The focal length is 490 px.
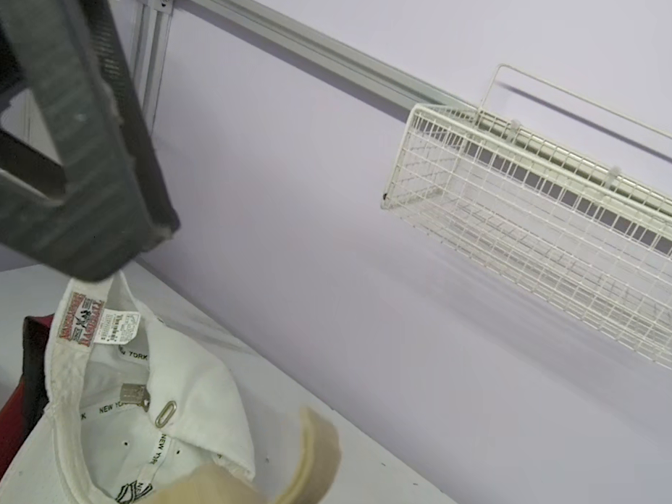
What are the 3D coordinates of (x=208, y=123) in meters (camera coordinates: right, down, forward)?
(-0.178, -0.165, 0.728)

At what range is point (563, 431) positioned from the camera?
1.672 ft

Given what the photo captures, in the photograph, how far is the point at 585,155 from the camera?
0.457 metres

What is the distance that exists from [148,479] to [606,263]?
1.550 feet

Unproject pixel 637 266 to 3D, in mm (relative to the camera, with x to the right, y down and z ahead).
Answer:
(285, 14, 439)

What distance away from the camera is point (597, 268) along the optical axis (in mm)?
462

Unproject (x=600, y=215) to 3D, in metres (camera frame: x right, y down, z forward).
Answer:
(0.251, -0.031, 0.448)

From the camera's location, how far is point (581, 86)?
453 mm

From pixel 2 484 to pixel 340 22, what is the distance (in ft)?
1.717

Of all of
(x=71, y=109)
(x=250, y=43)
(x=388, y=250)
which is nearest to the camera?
(x=71, y=109)

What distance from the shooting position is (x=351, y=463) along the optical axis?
571 mm

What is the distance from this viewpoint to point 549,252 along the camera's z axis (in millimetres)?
486

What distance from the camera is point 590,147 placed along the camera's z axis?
0.454 metres

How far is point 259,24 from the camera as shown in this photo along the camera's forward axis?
0.638 m

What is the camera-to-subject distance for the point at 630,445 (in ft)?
1.556

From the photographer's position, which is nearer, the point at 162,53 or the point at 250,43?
the point at 250,43

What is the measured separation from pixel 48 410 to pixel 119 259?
1.213 ft

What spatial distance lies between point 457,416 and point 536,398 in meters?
0.100

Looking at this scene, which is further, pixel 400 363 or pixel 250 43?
pixel 250 43

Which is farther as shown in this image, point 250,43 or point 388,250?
point 250,43

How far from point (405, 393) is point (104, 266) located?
562 millimetres

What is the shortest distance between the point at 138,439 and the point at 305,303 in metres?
0.279

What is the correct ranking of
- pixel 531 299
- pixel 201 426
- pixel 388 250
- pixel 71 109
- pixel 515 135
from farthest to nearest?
1. pixel 388 250
2. pixel 531 299
3. pixel 515 135
4. pixel 201 426
5. pixel 71 109
